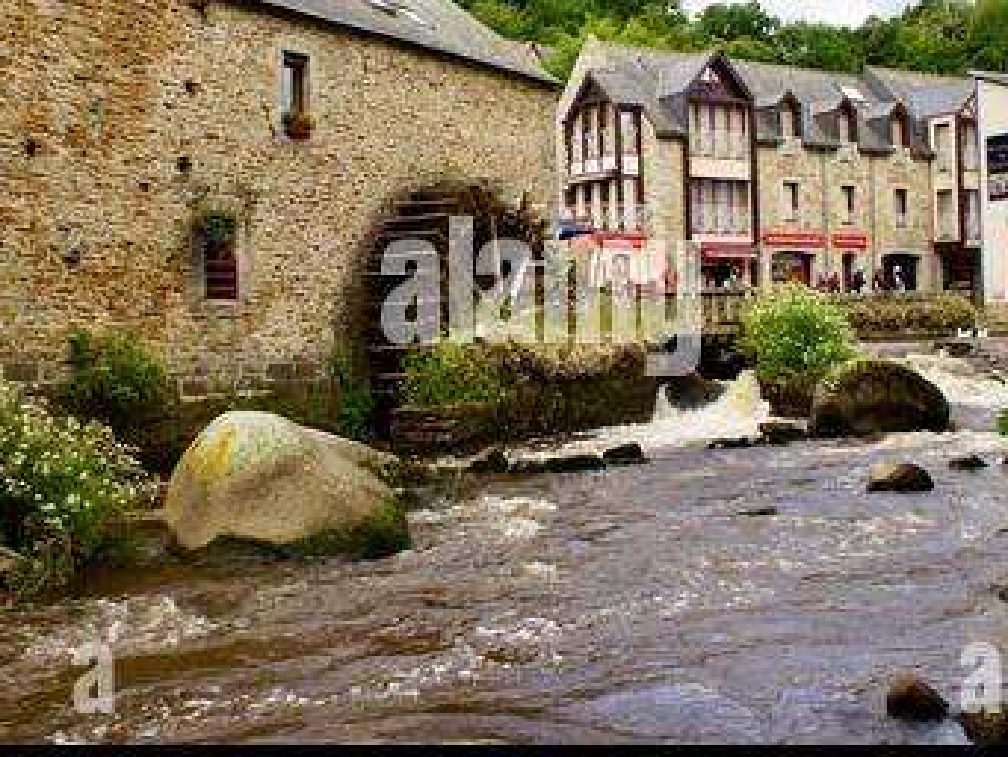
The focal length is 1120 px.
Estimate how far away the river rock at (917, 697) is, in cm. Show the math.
Endpoints: (884, 704), (949, 704)
Physical size ≈ 28.1 cm
Size in the image = 949 - 884 = 65 px
Distance = focal length × physical size / size in the image = 1120 × 28.1 / 65 = 484.2 cm
